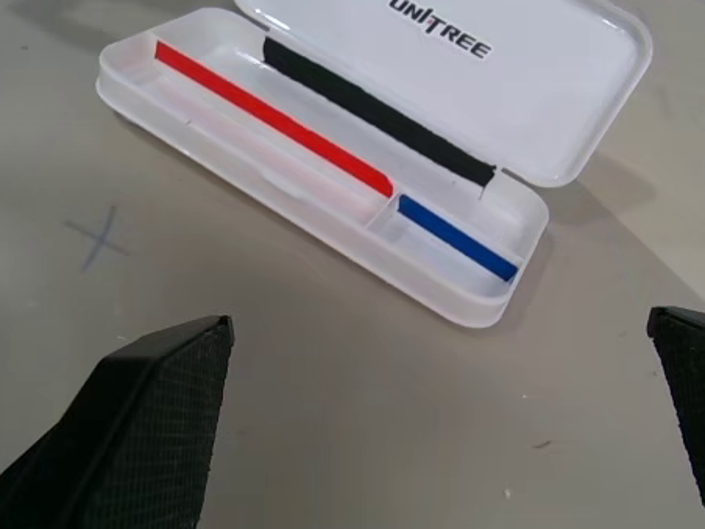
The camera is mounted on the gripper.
Which is at less depth: the surface at (49, 44) or the surface at (258, 231)? Tell me briefly. Answer: The surface at (258, 231), it seems.
Which is at less depth: the surface at (702, 392) or the small pencilled cross near (99, 237)? Tell me briefly. Answer: The surface at (702, 392), it seems.
Which is at less depth: the surface at (80, 42) or the surface at (328, 294)? Tell me briefly. Answer: The surface at (328, 294), it seems.
